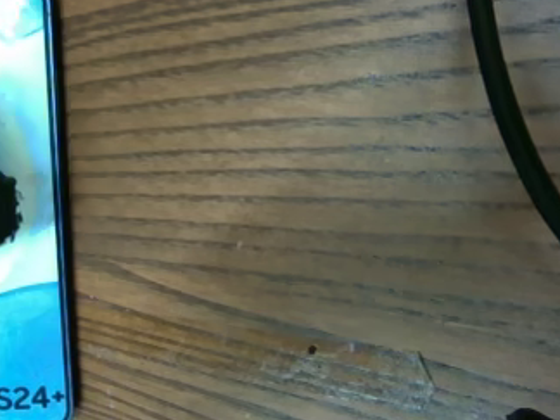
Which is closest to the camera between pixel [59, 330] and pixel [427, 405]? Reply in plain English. The closer one is pixel [427, 405].
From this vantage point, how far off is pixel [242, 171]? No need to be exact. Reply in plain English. It's 0.16 meters away.
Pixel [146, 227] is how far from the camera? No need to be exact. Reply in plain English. I'd estimate 0.18 meters.
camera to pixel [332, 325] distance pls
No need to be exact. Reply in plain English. It's about 0.16 meters away.
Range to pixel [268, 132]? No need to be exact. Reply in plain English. Roughly 0.16 meters from the viewpoint.
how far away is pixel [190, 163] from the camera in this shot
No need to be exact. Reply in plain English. Roughly 0.17 meters.
